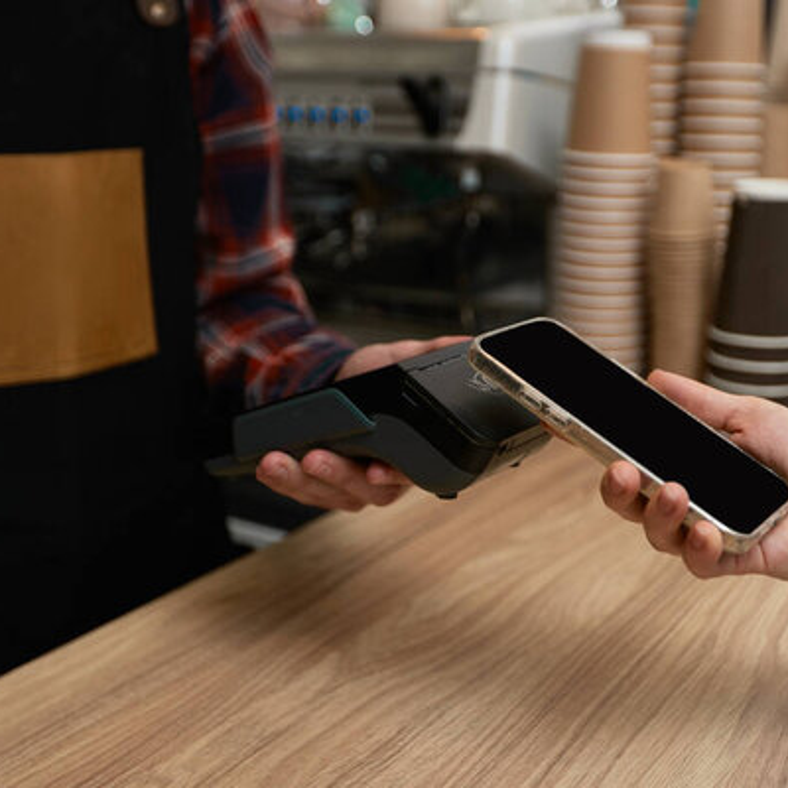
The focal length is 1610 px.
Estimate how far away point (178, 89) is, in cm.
105.9
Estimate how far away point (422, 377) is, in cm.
86.4
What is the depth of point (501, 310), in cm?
145.5
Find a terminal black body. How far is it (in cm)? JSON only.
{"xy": [396, 422], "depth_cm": 86.6}
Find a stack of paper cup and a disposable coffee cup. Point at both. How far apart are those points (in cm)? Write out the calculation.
Stack of paper cup: at (607, 199), depth ≈ 121.2 cm
Disposable coffee cup: at (767, 259), depth ≈ 113.6 cm
Gap in the image plane ≈ 12.0 cm
Depth gap = 121.2 - 113.6 = 7.6 cm
Straight-line distance = √(gap in the image plane² + depth gap²) = √(12.0² + 7.6²) = 14.2 cm
